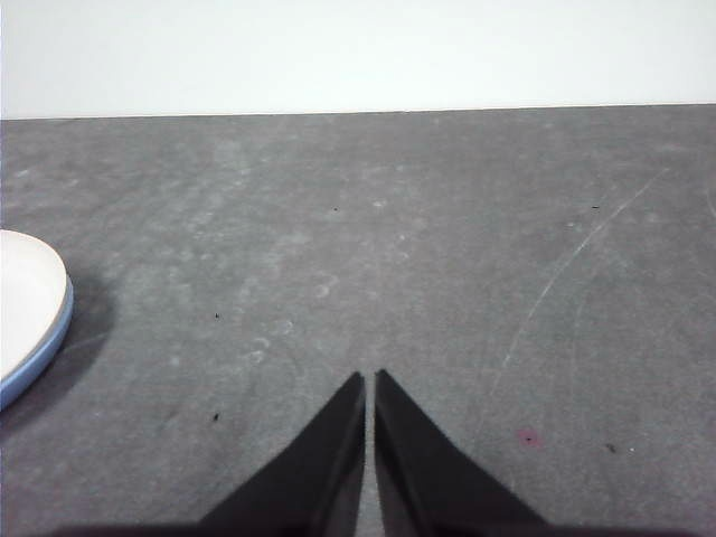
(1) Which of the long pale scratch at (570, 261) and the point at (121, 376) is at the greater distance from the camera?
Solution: the long pale scratch at (570, 261)
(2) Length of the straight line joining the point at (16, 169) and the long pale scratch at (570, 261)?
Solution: 589 millimeters
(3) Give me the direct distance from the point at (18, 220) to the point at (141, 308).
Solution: 218 millimeters
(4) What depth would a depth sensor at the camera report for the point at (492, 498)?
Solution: 71 millimeters
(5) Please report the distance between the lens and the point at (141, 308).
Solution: 346 millimeters
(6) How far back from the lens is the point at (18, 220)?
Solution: 467 millimeters
